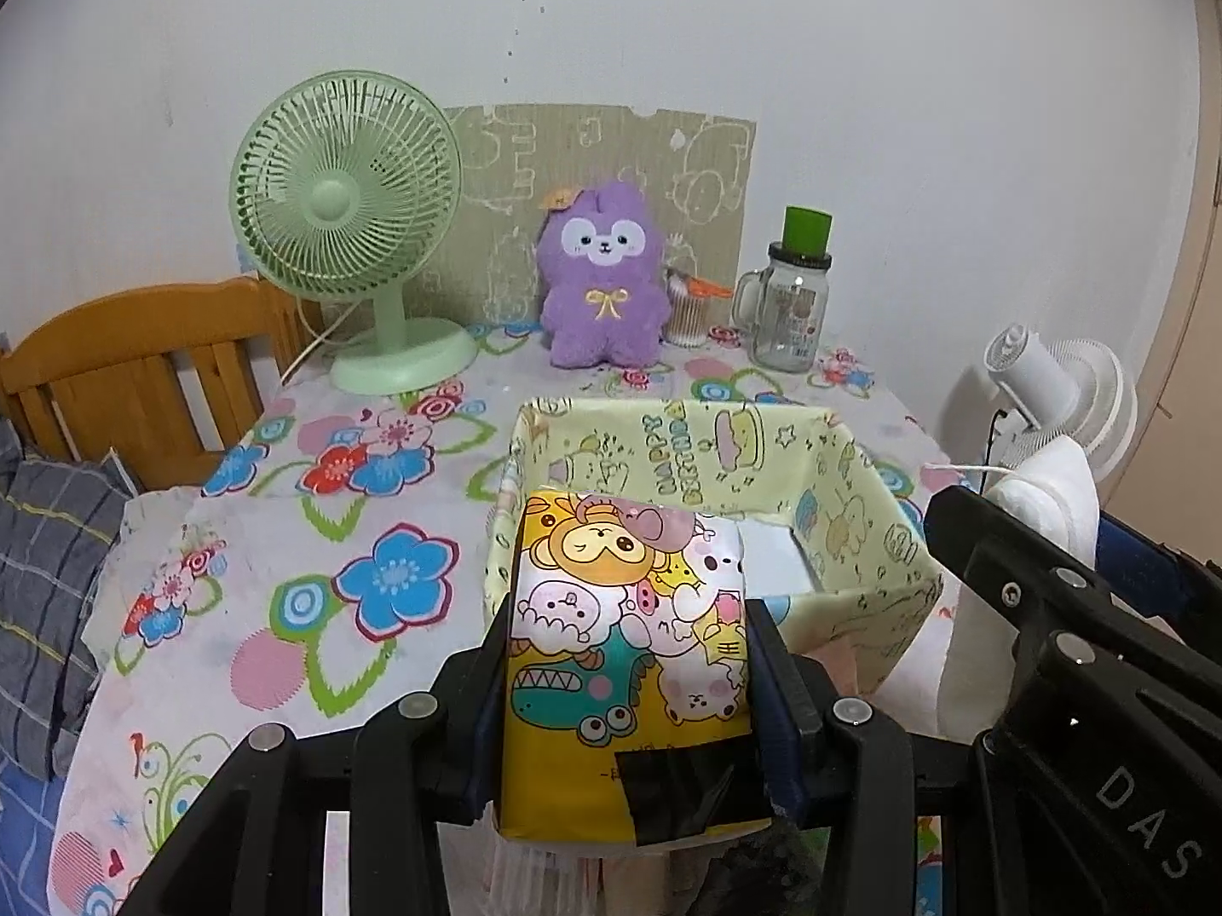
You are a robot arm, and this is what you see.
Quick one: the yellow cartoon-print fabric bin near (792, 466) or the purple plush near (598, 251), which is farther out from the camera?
purple plush
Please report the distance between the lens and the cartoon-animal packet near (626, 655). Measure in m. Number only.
0.093
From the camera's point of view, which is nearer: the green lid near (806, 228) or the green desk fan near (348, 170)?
green desk fan
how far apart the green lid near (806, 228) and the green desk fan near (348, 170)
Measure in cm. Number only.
44.2
